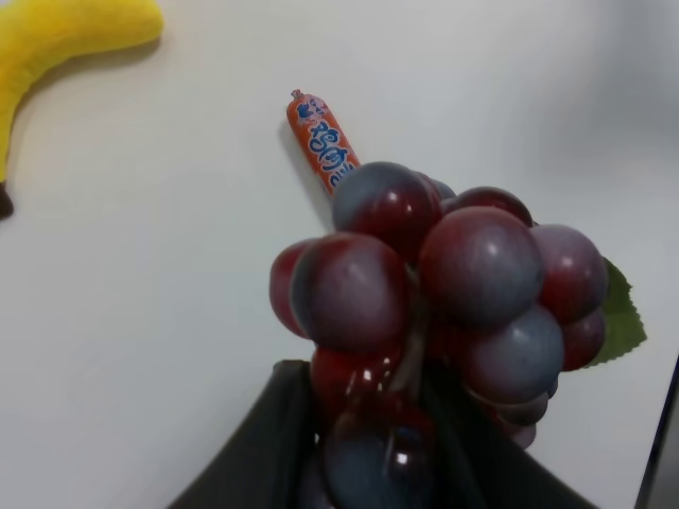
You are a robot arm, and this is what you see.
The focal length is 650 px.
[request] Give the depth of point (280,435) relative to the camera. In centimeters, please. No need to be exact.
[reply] ~9 cm
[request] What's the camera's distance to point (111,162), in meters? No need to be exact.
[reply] ~0.44 m
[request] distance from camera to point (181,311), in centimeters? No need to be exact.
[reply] ~42 cm
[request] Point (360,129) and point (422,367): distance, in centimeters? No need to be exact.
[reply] ~34 cm
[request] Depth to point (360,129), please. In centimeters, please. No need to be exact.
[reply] ~43 cm
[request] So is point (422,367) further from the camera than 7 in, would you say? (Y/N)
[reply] N
